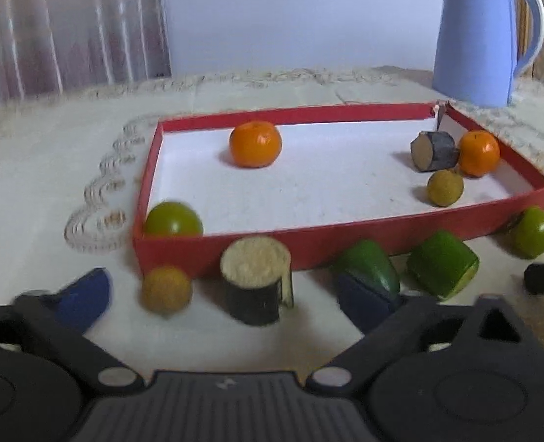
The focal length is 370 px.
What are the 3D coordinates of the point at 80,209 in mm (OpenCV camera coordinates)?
(-154, -7, 270)

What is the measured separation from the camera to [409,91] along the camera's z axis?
563mm

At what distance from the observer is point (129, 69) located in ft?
3.788

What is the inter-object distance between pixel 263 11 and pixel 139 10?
0.461 meters

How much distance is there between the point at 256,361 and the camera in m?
0.166

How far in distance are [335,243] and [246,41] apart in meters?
1.164

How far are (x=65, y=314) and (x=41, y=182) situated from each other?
10.43 inches

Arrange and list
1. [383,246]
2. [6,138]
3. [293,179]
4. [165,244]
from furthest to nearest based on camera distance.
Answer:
[6,138] → [293,179] → [383,246] → [165,244]

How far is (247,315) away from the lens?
17.8 centimetres

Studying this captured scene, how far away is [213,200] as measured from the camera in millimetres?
279

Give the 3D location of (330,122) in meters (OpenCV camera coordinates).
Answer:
(0.062, -0.101, 0.367)

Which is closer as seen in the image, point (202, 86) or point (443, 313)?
point (443, 313)

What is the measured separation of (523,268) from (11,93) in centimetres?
106.0

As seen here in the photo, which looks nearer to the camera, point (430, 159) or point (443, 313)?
point (443, 313)

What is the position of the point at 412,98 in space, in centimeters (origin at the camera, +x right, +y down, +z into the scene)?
(22.5, -18.4, 52.4)

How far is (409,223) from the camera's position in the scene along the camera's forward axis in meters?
0.206

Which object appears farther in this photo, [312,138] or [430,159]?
[312,138]

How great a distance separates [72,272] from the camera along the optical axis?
0.210 m

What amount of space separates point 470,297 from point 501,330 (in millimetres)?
130

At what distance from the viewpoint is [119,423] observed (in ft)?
0.159

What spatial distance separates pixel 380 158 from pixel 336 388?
30.6 centimetres

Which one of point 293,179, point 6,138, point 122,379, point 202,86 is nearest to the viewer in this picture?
point 122,379

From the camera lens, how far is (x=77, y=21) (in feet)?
2.770
